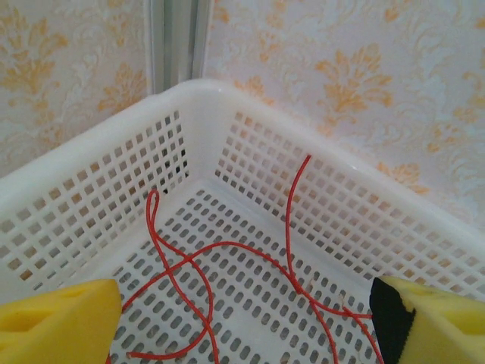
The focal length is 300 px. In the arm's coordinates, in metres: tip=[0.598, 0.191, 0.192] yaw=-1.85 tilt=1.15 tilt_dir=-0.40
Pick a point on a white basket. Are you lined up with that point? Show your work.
White basket: at (227, 98)
Where the gripper would land if it went straight down: below the image
Offset right in the image: about 0.003 m
Offset up in the image: about 0.196 m
Image right, in the arm's axes = (cos(yaw), sin(yaw)) = (cos(-1.85), sin(-1.85)) = (-0.276, -0.961)
Image up, in the arm's axes = (-sin(yaw), cos(yaw)) = (0.961, -0.276)
Move = offset right * image right + offset up * image up = 0.003 * (-0.276, -0.961) + 0.196 * (0.961, -0.276) = (0.188, -0.057) m
Target = tip + move = (0.598, 0.191) + (0.188, -0.057) = (0.786, 0.134) m
Length of the move = sqrt(0.188^2 + (-0.057)^2) = 0.196 m
Lined up (within 0.02 m)? 0.196 >= 0.02, so no
